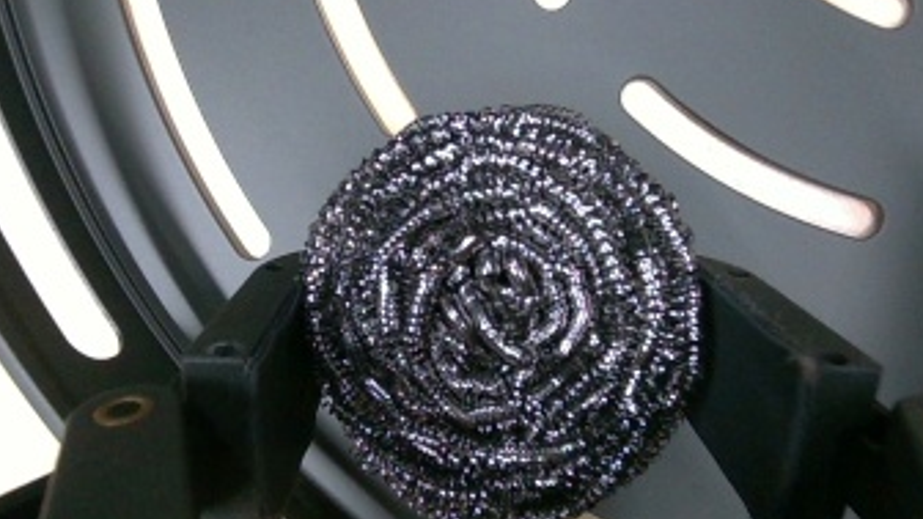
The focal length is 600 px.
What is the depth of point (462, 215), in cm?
7.0
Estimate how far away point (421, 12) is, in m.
0.12
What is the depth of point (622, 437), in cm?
6.9
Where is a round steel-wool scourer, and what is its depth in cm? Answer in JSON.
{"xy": [501, 281], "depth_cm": 6.7}
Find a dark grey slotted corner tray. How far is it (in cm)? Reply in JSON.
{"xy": [877, 108], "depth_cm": 11.8}
